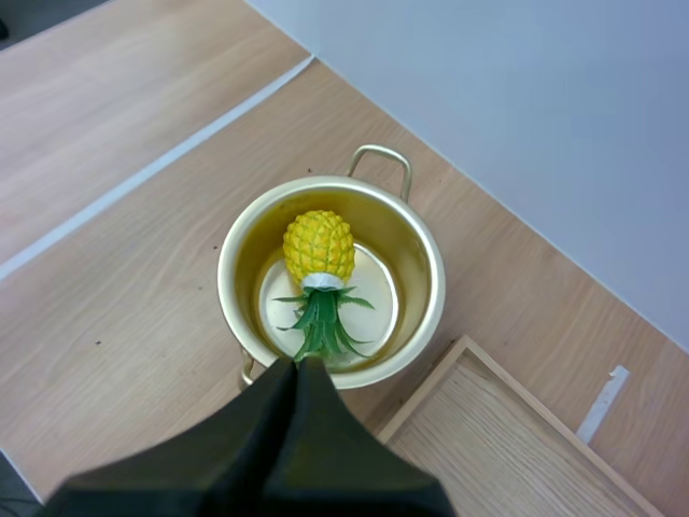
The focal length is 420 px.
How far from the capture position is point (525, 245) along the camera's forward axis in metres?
0.413

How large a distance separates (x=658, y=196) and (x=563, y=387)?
17.2 cm

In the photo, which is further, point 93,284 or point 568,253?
point 568,253

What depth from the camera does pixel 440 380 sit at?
1.121ft

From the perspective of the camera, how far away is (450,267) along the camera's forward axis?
393 mm

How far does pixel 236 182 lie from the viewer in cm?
40.4

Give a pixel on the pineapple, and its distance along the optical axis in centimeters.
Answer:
(320,246), 32.1 centimeters

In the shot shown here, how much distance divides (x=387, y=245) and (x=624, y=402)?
24.9 centimetres

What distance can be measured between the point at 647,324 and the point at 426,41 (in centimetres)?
33.3

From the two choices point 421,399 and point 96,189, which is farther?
point 96,189

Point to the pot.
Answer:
(420,248)

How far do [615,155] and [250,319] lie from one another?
0.299m

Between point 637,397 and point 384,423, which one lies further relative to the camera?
point 637,397

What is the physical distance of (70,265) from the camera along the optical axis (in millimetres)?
355

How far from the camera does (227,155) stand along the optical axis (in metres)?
0.415

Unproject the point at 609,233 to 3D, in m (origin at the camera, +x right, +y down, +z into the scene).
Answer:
(0.228, -0.026, 0.359)

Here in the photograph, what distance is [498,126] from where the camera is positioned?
0.366 metres

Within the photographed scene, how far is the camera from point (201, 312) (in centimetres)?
35.1

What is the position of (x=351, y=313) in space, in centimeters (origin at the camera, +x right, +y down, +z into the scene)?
(0.4, 4.4, 36.2)
